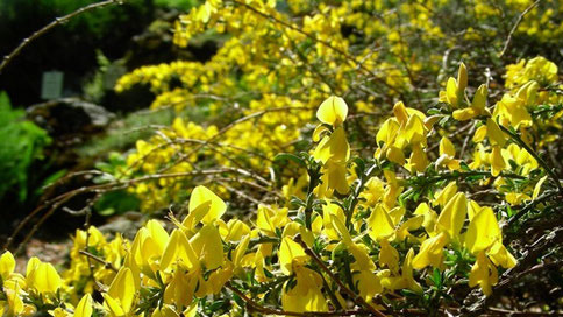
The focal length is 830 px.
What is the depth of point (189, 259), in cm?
21.7
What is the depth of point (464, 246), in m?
0.22
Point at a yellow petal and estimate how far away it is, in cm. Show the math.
Position in the image: (453, 216)
Edges: (447, 232), (462, 194)
Apparent span = √((462 - 447)² + (232 - 194)²) = 41 px
Real span ≈ 1.1 cm
Distance = focal length · real span / apparent span = 830 · 1.1 / 41 = 22.3 cm
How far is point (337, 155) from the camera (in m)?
0.24
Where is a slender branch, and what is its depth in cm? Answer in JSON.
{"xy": [348, 289], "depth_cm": 22.2}
